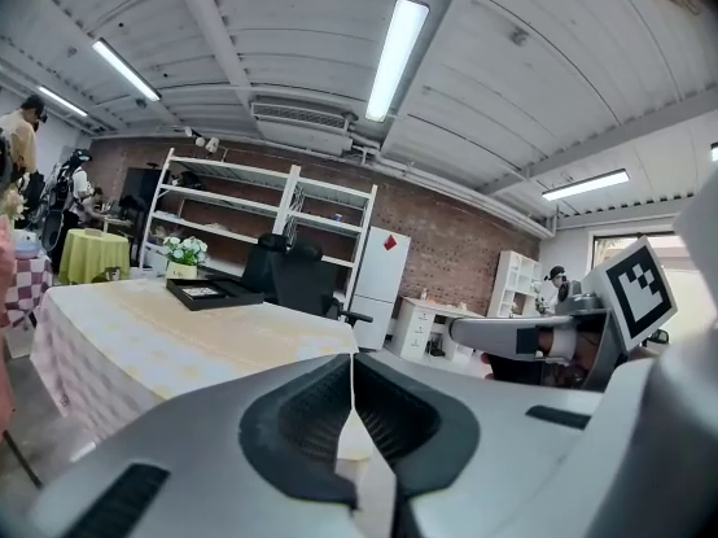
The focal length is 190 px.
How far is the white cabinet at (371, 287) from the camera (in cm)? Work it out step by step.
Real span ≈ 52.4 cm
Edge pixels: (356, 283), (397, 295)
Span in the image = √((397 - 356)² + (295 - 283)²) = 43 px
Distance = focal length · real span / span in the image = 190 · 52.4 / 43 = 231.5 cm
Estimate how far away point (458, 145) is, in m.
2.196
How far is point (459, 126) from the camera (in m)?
1.855
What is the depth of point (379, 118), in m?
1.677
